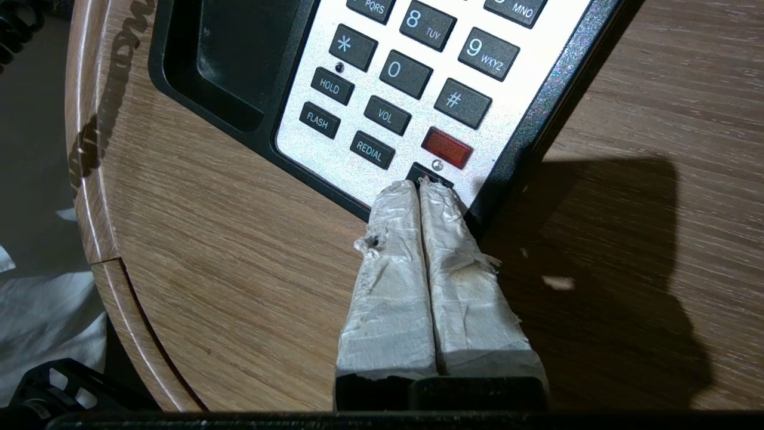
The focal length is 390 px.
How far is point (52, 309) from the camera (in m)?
0.499
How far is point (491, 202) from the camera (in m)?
0.115
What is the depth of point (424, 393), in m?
0.060
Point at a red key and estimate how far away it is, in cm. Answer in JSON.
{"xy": [439, 144], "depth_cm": 11.6}
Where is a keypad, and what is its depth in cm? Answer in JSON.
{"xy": [404, 73], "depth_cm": 11.6}
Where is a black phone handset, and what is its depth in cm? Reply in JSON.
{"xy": [22, 20], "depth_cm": 18.0}
